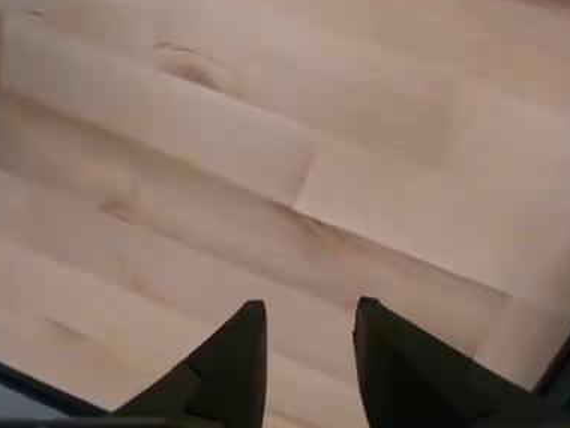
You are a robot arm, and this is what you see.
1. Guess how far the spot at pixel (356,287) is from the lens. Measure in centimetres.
Roughly 26.8 centimetres.
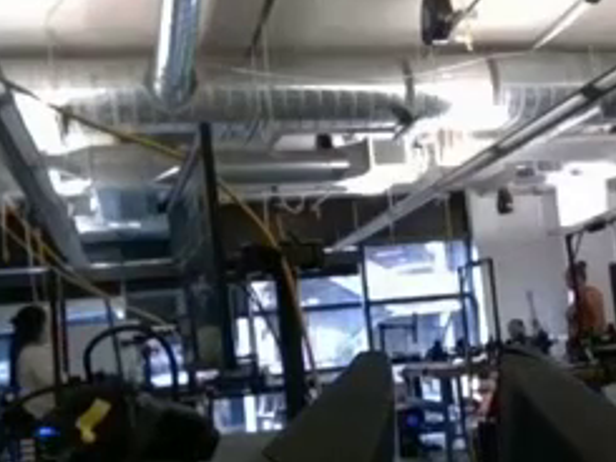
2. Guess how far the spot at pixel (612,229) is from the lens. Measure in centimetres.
Roughly 520.5 centimetres.
